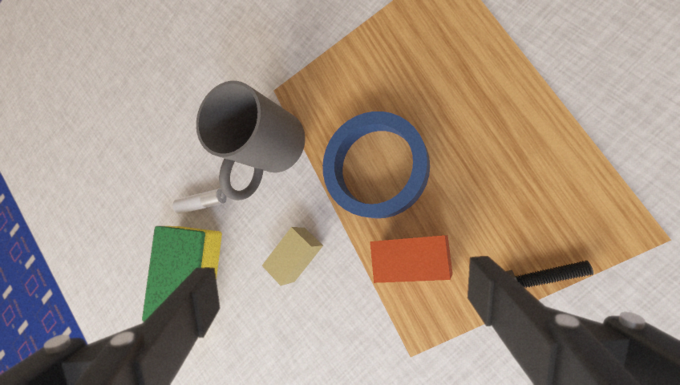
Q: How much farther off is the mug at (x=236, y=125) than the block at (x=411, y=259) (centimeters)? No need to be exact.
A: 8
Q: Is the point at (x=669, y=119) less than 50 centimeters out from the lens?
A: yes
Q: How far is the bolt at (x=554, y=274) from where the picture was taken (centimeters)? No need to be exact.
A: 27
Q: Estimate the distance that separates the point at (x=621, y=2) and the battery at (x=199, y=201). [centimeters] No need to be exact.
A: 45
Q: I want to know how far the sponge at (x=177, y=260) is from the camera. [centimeters] No need to be exact.
A: 38
Q: Quick one: depth of the battery at (x=199, y=201) (centimeters)? No need to be exact.
A: 40
Q: What's the depth to the point at (x=406, y=19) (centimeters)? No need to be exact.
A: 35
